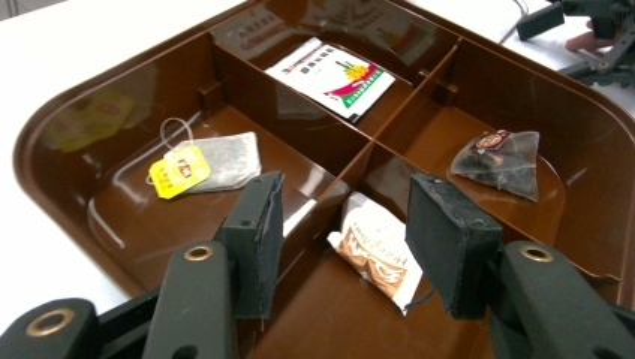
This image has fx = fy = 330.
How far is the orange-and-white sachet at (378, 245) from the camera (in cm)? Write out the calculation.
Actual size: about 5.5 cm
Edge pixels: (343, 213), (418, 283)
Size in pixels = sqrt((418 - 343)^2 + (283 - 213)^2) = 103 px
Distance = focal length * actual size / size in pixels = 330 * 5.5 / 103 = 17.6 cm
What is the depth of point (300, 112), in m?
0.196
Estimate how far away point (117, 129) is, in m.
0.186
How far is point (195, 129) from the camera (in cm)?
22.4
